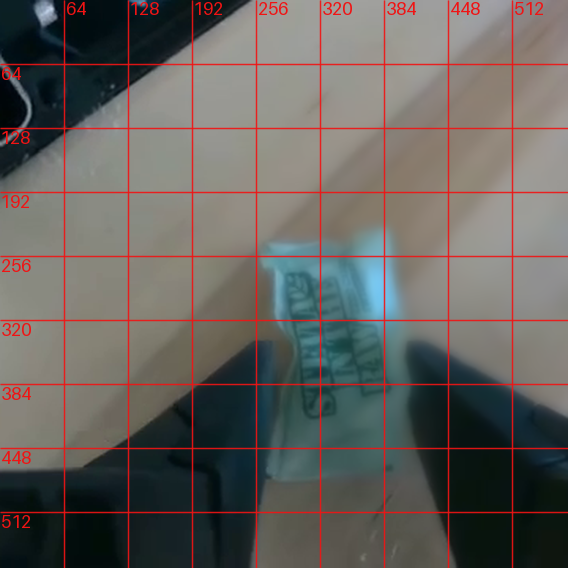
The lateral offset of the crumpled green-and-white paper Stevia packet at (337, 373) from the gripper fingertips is 0.003 m to the left.
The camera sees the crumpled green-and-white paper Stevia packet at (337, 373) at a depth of 0.105 m.
